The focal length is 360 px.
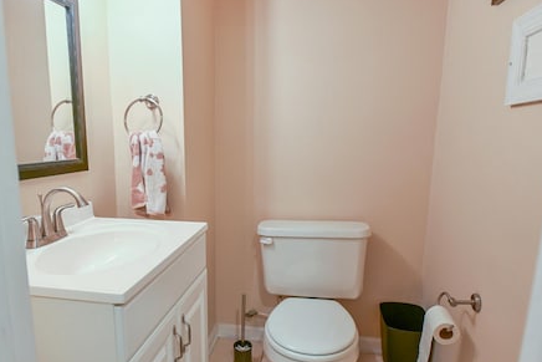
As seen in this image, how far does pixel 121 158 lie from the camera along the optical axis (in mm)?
1601

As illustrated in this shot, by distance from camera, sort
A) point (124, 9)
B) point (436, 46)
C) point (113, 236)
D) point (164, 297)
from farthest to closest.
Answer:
point (436, 46), point (124, 9), point (113, 236), point (164, 297)

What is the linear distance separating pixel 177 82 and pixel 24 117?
2.03ft

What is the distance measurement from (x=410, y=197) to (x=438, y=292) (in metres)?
0.48

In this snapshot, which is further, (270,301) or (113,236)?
(270,301)

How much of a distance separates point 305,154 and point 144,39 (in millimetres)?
955

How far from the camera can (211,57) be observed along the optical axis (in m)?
1.91

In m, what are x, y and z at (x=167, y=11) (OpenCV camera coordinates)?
(-0.44, -0.70, 1.51)

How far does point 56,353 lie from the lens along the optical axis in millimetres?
801

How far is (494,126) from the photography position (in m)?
1.31

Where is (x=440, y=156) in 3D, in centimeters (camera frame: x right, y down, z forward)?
(79, -11, 183)

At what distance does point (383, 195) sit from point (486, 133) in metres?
0.67

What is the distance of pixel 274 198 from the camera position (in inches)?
78.5

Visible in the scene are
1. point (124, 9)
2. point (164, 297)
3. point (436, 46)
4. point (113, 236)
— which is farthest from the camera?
point (436, 46)

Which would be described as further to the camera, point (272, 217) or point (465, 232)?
point (272, 217)

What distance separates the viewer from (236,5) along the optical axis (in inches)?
75.4

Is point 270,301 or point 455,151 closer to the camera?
point 455,151

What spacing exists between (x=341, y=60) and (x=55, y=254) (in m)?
1.56

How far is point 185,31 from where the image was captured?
5.13 ft

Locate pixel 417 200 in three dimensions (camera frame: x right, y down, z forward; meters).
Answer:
(0.74, 0.11, 1.95)

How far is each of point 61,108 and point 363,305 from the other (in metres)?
1.78

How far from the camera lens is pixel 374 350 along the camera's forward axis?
207cm

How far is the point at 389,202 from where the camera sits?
196 cm
